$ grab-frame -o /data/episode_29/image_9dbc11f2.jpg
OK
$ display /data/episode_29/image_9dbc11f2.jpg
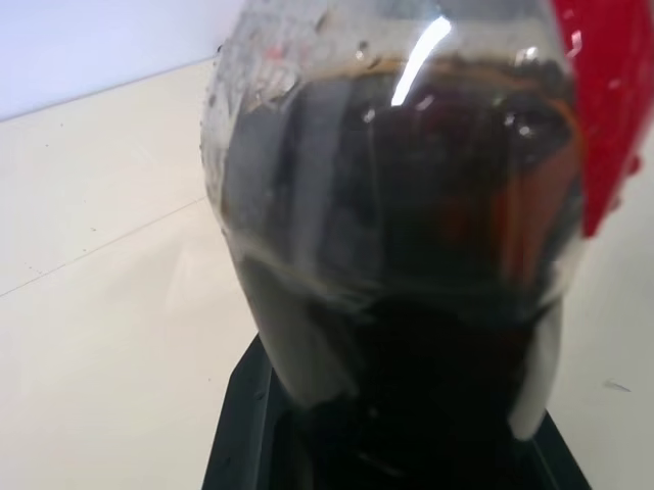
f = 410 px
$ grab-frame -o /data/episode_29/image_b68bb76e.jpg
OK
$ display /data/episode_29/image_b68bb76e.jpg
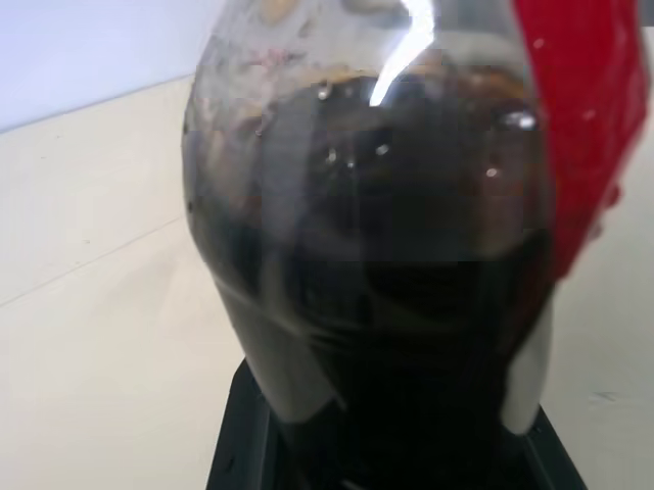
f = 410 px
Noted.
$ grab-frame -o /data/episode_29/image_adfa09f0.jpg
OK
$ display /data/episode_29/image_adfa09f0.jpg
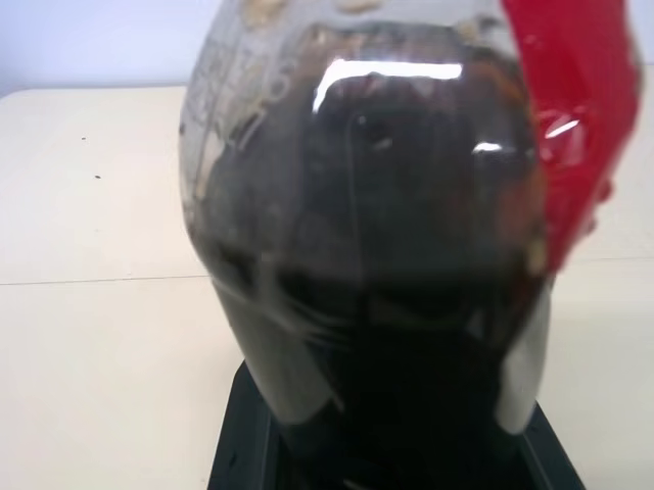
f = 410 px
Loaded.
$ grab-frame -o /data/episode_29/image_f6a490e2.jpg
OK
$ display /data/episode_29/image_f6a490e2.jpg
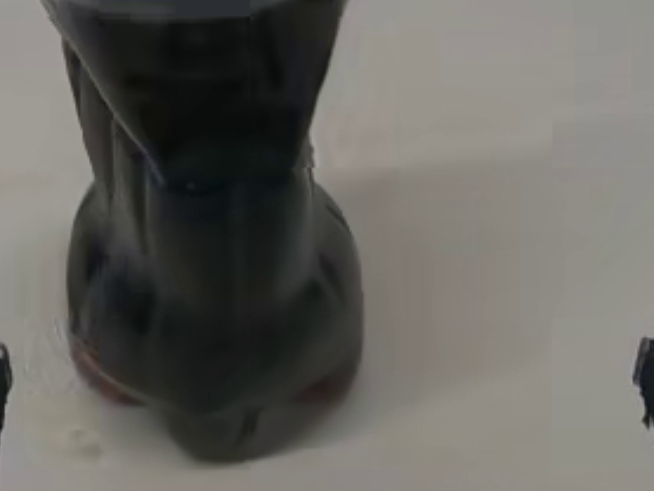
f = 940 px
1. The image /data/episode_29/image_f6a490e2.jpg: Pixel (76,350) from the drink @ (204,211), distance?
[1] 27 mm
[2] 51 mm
2
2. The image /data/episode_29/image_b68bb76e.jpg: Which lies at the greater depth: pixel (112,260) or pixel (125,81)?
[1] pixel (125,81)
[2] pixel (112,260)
1
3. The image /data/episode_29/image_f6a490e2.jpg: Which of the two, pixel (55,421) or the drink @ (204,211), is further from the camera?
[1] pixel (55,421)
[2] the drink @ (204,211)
1
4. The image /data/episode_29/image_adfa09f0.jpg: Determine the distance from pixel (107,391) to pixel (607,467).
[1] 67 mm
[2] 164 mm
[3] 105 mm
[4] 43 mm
2
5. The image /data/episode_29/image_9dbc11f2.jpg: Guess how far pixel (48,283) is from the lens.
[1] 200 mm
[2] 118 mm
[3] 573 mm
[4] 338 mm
1
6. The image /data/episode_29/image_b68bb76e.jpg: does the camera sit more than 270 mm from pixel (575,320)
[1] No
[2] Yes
1
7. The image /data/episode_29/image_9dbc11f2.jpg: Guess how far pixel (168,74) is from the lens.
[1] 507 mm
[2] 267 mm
1
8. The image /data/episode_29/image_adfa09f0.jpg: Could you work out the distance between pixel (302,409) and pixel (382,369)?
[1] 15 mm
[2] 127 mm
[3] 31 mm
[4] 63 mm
1
